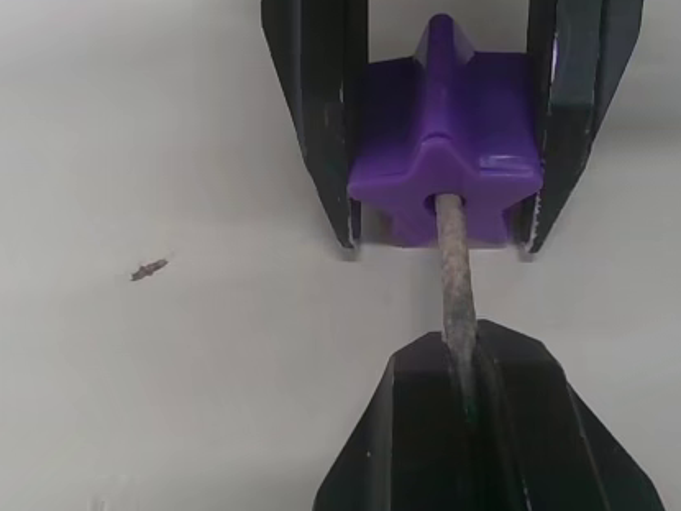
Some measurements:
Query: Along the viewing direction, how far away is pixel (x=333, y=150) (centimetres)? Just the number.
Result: 10.5
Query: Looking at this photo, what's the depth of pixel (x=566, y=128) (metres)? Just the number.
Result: 0.100
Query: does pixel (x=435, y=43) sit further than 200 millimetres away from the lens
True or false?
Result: false
